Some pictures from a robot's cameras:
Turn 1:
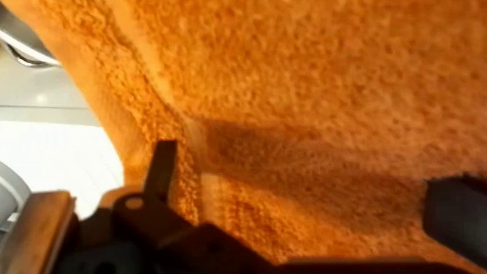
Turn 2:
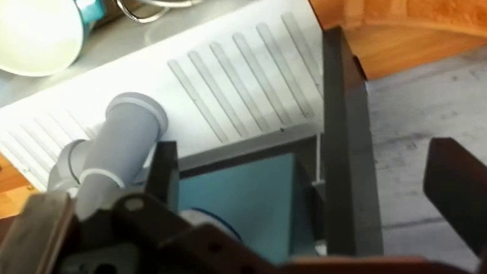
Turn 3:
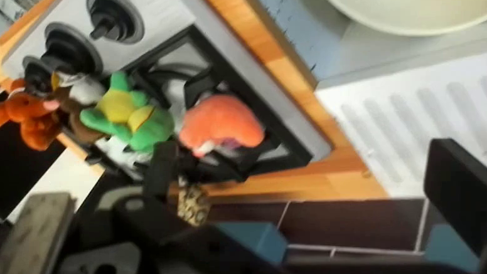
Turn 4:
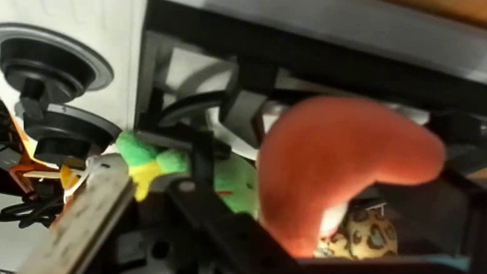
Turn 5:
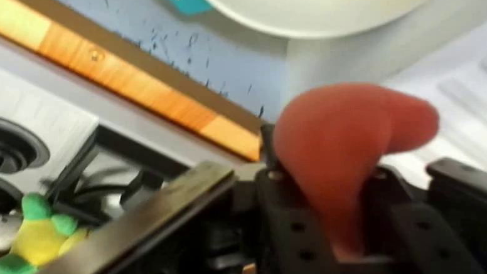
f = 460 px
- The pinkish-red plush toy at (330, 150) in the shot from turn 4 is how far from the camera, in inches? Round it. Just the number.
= 5
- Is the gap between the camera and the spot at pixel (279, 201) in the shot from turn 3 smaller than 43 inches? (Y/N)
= Y
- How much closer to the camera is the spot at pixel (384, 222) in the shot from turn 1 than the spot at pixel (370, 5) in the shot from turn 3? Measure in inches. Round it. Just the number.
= 6
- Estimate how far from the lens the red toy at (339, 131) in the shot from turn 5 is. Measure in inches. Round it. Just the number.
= 5
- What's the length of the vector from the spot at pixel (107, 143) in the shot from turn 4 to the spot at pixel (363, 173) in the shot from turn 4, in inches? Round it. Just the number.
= 6
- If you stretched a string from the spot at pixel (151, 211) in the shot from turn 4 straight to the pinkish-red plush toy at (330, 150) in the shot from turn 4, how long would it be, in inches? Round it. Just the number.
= 2
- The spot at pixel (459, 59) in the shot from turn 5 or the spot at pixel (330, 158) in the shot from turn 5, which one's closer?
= spot at pixel (330, 158) in the shot from turn 5
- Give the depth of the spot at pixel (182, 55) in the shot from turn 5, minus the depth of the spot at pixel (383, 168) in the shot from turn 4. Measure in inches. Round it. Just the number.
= 4
